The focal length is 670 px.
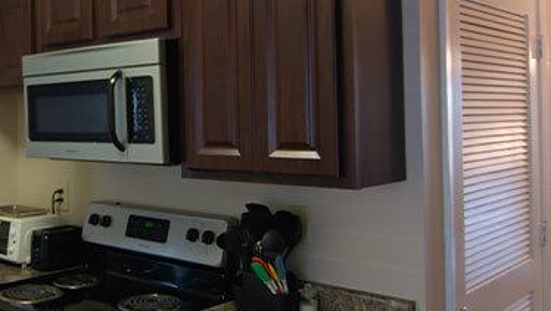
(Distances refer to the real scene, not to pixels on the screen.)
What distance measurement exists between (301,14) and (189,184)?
92 cm

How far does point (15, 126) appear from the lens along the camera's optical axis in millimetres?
3183

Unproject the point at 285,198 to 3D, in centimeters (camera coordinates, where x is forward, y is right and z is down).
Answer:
(214, 3, 14)

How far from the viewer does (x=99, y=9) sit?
2.28 meters

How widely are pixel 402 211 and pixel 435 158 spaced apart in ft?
0.59

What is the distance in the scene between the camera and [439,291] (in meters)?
1.90

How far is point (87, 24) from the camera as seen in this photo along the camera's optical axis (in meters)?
2.31

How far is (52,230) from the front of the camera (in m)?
2.65

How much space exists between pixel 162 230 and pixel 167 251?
0.08 metres

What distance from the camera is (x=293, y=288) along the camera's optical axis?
2.00 metres

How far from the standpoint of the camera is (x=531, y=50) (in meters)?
2.52

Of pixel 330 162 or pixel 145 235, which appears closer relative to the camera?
pixel 330 162

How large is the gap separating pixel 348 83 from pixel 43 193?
6.25 ft

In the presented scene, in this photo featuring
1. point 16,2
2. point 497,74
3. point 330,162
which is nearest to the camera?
point 330,162

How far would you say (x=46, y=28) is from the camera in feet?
8.09

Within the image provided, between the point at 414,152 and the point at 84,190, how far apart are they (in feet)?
5.16

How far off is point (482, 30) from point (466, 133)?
0.36 meters

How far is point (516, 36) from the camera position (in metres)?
2.42

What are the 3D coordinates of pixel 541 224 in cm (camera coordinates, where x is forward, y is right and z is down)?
(256, 99, 26)

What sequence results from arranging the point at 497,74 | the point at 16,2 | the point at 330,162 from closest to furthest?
the point at 330,162
the point at 497,74
the point at 16,2

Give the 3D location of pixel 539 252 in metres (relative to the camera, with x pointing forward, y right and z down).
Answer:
(2.55, 0.99, 0.37)

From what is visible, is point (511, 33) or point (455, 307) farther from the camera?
point (511, 33)

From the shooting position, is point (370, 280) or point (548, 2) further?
point (548, 2)
